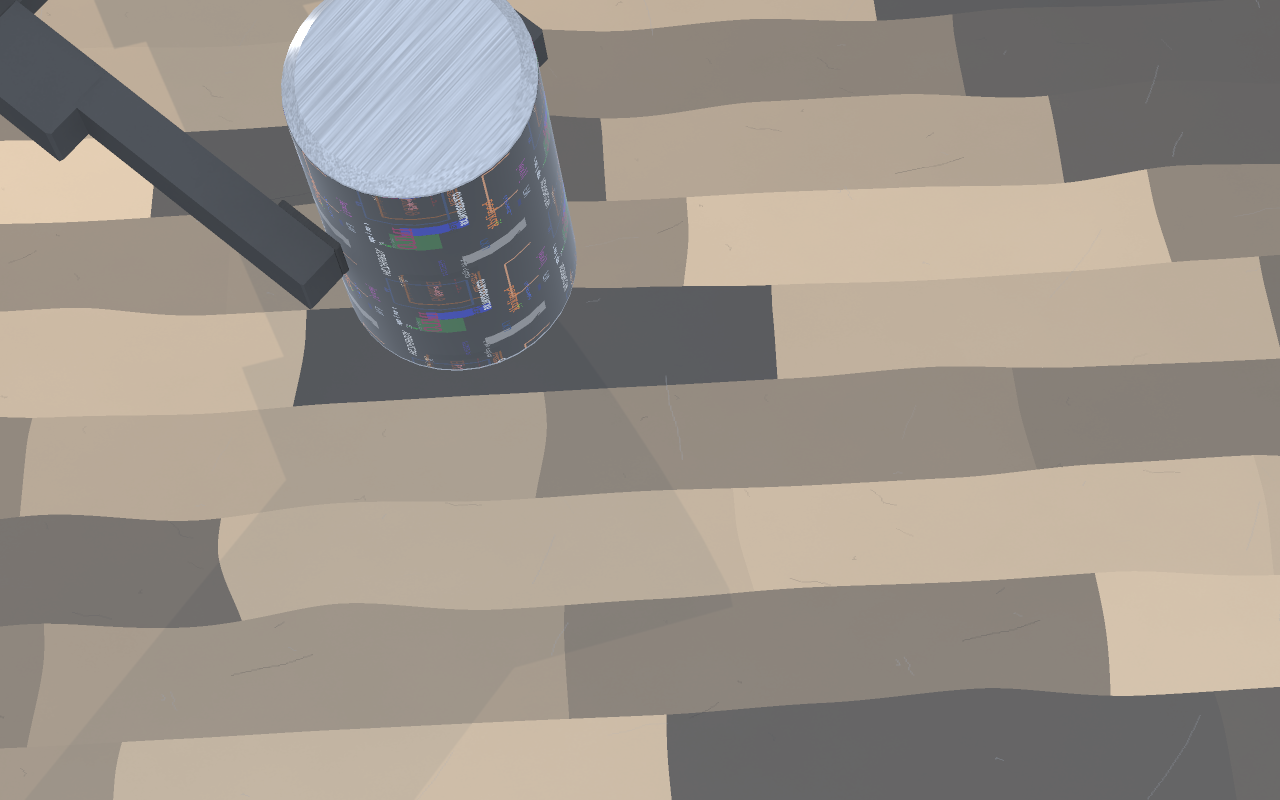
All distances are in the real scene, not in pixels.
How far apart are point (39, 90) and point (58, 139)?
14mm

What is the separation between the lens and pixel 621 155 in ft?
4.21

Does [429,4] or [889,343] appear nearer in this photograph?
[429,4]

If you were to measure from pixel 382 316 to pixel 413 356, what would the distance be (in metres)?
0.02

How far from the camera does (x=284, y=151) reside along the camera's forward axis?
1288mm

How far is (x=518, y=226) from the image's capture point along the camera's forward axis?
0.96m

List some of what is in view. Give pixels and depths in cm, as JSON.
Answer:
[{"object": "can", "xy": [434, 173], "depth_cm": 91.8}]

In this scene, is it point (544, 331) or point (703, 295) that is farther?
point (703, 295)

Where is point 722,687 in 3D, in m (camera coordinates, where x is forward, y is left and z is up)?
(1.098, -0.025, -0.086)

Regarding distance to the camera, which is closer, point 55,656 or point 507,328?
point 507,328

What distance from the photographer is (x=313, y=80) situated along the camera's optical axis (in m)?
0.93

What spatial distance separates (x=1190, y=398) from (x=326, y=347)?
284 mm

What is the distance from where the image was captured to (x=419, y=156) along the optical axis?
919 mm

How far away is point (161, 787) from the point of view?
42.33 inches

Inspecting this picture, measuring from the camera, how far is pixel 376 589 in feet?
3.71

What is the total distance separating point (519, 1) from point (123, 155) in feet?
1.23

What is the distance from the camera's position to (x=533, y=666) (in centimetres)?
110.7

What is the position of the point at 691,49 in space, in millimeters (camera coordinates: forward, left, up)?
(1325, -19, 127)
